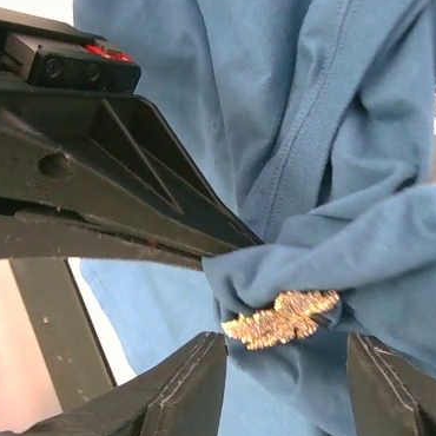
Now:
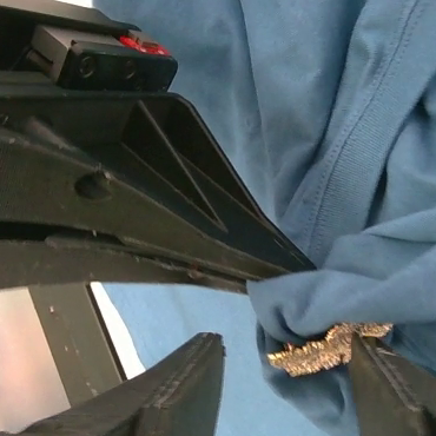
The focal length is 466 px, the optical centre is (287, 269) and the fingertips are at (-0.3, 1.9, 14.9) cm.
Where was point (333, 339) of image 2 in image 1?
[282, 310]
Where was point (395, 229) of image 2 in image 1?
[335, 208]
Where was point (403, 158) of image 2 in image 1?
[344, 147]
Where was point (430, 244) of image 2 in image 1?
[359, 215]
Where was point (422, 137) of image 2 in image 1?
[360, 128]
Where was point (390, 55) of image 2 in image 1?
[330, 58]
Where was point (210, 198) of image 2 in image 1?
[168, 185]
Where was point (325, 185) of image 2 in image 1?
[279, 176]
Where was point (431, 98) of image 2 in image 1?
[366, 93]
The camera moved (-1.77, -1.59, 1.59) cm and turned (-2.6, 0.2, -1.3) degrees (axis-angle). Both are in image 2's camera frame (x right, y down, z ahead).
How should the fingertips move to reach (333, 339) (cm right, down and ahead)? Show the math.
In image 1: (282, 310)
Lens distortion: small
Without the rotation = (282, 310) rotated by (2.6, -0.2, 1.3) degrees = (280, 289)
Shift in x = 280 - 333 = -53 px
Pixels from centre = 280 - 287 = -7 px
Depth = (focal length · move right - pixels from centre · move ahead) / shift = (466 · (-1.77) - (-7) · 1.59) / (-53) = (-824.82 - (-11.13)) / (-53) = -813.69 / (-53) = 15.4 cm
Right of the camera = (x - centre x) · depth / focal length = (333 - 287) · 15.4 / 466 = 1.5 cm
Down from the camera = (y - centre y) · depth / focal length = (339 - 269) · 15.4 / 466 = 2.3 cm
From the fingertips = (right, down, depth) - fingertips = (1.5, 2.3, 15.4) - (-0.3, 1.9, 14.9) = (1.8, 0.4, 0.5) cm
Between the fingers? yes
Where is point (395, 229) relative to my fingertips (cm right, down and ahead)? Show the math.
In image 1: (335, 208)
Lens distortion: small
Without the rotation = (335, 208) rotated by (2.6, -0.2, 1.3) degrees = (335, 187)
Shift in x = 335 - 395 = -60 px
Pixels from centre = 335 - 287 = 48 px
Depth = (focal length · move right - pixels from centre · move ahead) / shift = (466 · (-1.77) - 48 · 1.59) / (-60) = (-824.82 - 76.32) / (-60) = -901.14 / (-60) = 15.0 cm
Right of the camera = (x - centre x) · depth / focal length = (395 - 287) · 15.0 / 466 = 3.5 cm
Down from the camera = (y - centre y) · depth / focal length = (229 - 269) · 15.0 / 466 = -1.3 cm
From the fingertips = (right, down, depth) - fingertips = (3.5, -1.3, 15.0) - (-0.3, 1.9, 14.9) = (3.8, -3.2, 0.1) cm
Between the fingers? no
